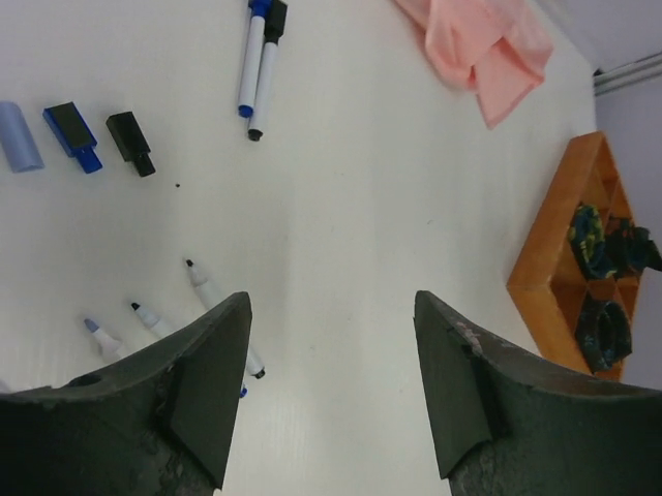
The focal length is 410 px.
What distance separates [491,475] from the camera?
7.8cm

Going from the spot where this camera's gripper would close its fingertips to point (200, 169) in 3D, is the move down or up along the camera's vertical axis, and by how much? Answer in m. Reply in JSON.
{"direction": "up", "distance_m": 0.066}

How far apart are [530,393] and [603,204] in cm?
66.7

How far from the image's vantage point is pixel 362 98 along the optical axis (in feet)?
1.123

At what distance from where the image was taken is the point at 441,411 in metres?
0.112

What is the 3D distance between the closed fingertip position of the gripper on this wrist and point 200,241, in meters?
0.122

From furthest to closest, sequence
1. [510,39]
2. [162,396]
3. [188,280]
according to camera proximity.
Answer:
[510,39] → [188,280] → [162,396]

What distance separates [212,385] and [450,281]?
1.099 feet

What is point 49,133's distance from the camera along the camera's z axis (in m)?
0.195

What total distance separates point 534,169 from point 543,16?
27.0 cm

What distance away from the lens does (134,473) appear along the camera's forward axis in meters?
0.066

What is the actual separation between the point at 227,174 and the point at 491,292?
13.04 inches

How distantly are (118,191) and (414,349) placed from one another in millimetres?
265

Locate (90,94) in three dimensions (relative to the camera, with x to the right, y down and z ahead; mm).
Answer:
(-129, -80, 208)

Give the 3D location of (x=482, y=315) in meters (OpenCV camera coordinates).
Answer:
(0.158, 0.074, 0.438)

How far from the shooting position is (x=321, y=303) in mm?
295

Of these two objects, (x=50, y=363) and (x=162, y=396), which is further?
(x=50, y=363)

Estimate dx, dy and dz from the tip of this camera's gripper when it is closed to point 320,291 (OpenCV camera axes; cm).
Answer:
(-1.0, 1.3, 14.7)

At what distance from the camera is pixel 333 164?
31.5 centimetres

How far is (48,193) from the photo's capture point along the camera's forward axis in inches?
7.57

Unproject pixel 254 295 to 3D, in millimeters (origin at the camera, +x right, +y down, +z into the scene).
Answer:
(-53, 31, 261)

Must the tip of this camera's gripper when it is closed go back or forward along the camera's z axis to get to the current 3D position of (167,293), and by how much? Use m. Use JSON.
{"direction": "forward", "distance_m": 0.075}

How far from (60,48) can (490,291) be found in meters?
0.430

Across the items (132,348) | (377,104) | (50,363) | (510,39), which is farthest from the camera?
(510,39)

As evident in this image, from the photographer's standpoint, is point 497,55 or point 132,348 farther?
point 497,55

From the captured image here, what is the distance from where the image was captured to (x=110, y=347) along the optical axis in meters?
0.200

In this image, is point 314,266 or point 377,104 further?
point 377,104
